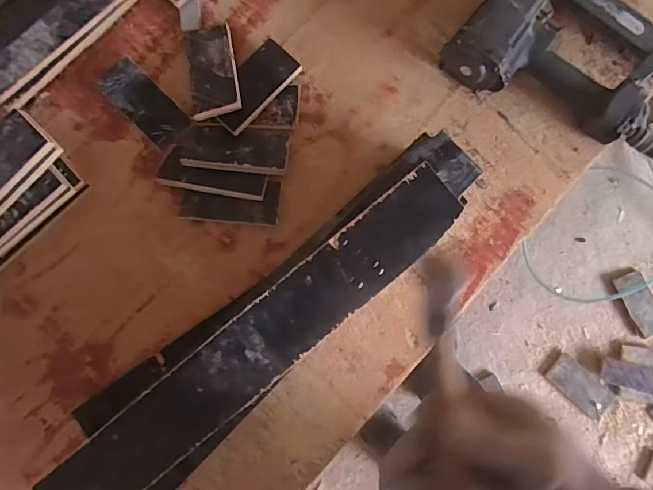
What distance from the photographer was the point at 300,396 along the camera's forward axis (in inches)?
23.36

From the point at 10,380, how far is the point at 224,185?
38.7 cm

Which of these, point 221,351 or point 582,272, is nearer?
point 221,351

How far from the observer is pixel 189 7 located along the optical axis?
2.092ft

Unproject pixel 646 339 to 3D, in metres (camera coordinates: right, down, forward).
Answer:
(0.866, 0.256, 1.223)

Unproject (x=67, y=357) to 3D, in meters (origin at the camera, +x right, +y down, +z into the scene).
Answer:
(-0.339, 0.147, 0.585)

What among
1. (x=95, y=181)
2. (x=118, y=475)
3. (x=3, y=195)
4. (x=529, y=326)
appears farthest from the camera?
(x=529, y=326)

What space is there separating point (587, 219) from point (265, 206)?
3.434 feet

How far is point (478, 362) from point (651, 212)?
65.3 centimetres

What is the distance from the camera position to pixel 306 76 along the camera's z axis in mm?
632

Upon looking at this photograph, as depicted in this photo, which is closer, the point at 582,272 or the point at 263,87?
the point at 263,87

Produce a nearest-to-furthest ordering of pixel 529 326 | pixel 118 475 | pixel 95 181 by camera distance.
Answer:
pixel 118 475 → pixel 95 181 → pixel 529 326

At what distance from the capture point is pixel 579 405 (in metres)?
1.205

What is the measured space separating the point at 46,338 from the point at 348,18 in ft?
1.964

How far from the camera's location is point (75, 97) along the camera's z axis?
0.631 m

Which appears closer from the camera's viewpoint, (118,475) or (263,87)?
(118,475)

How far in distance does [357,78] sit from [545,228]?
33.57 inches

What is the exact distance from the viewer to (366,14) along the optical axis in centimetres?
63.9

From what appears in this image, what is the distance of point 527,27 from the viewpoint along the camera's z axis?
58.3 centimetres

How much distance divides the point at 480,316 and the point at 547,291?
0.198 metres

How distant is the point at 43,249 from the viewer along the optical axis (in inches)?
23.47

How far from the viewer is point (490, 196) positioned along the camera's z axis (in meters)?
0.628

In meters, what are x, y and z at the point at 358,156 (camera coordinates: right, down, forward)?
(0.046, -0.125, 0.635)
